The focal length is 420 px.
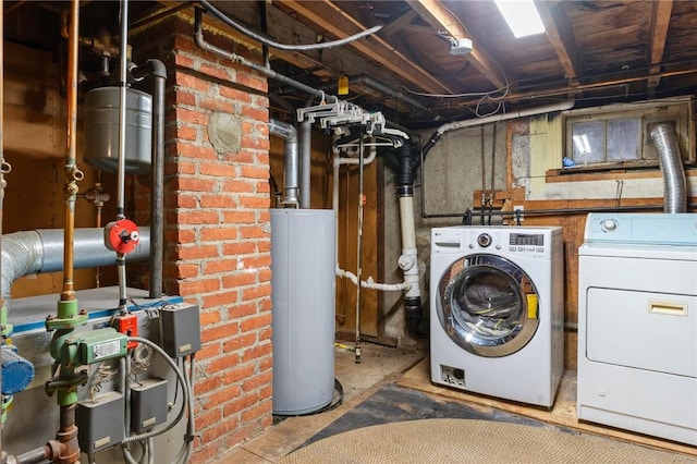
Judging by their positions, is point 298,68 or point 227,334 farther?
point 298,68

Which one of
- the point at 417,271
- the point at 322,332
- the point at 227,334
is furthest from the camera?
the point at 417,271

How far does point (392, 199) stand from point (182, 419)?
2.62 m

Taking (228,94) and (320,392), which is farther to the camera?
(320,392)

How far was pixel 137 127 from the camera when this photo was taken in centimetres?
145

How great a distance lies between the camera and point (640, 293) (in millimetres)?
2174

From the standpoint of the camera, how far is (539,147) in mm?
3217

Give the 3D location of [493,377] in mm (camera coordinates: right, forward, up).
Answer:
(896, 2588, -896)

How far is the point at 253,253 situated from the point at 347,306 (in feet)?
6.64

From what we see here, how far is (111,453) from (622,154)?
11.2ft

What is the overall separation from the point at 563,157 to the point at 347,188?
5.85 ft

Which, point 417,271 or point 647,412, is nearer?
point 647,412

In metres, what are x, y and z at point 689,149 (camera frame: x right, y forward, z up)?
(2.23, 2.74, 0.54)

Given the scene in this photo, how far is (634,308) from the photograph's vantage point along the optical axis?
219cm

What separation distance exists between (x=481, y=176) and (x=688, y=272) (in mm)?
1628

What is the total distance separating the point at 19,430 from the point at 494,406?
2.32 meters

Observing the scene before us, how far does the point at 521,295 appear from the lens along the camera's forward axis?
254 centimetres

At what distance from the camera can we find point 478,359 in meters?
2.63

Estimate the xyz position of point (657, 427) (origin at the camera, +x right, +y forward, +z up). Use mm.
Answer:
(1574, 2141, -997)

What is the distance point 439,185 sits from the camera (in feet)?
11.9

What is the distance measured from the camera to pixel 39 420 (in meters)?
1.17

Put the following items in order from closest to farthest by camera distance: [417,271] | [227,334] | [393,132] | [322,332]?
[227,334] → [322,332] → [393,132] → [417,271]

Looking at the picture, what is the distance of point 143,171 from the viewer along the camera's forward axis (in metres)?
1.53
